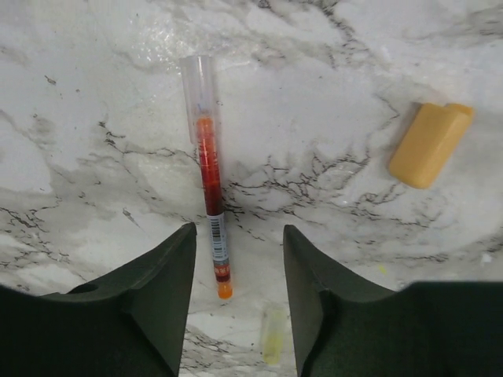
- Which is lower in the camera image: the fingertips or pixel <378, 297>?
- Pixel <378, 297>
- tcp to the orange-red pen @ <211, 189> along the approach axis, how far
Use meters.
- Approximately 0.029 m
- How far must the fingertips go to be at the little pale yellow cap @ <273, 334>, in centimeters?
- Approximately 10.3 cm
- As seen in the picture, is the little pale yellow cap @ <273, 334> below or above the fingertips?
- Below
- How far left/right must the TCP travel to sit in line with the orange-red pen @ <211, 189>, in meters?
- 0.017 m to the left
